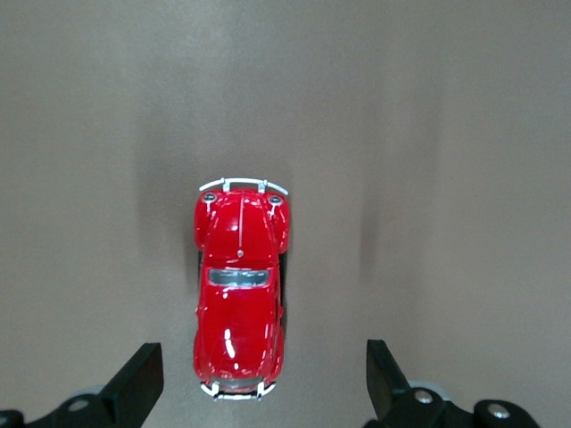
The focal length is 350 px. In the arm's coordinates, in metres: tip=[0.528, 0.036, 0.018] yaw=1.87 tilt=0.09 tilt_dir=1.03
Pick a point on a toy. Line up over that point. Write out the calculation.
Toy: pixel (243, 220)
Spot straight below the gripper: (266, 348)
Gap right in the picture ≈ -0.009 m
Gap up in the picture ≈ 0.061 m
Picture right, in the arm's axes = (cos(yaw), sin(yaw)) = (cos(1.87), sin(1.87)) = (-0.295, 0.956)
Picture up, in the arm's axes = (-sin(yaw), cos(yaw)) = (-0.956, -0.295)
Move = gap right × picture right + gap up × picture up = -0.009 × (-0.295, 0.956) + 0.061 × (-0.956, -0.295) = (-0.056, -0.027) m
New position = tip + move = (0.528, 0.036) + (-0.056, -0.027) = (0.472, 0.009) m
Length of the move = √((-0.056)² + (-0.027)²) = 0.062 m
Lined up before moving (within 0.02 m)? 0.062 ≥ 0.02, so no
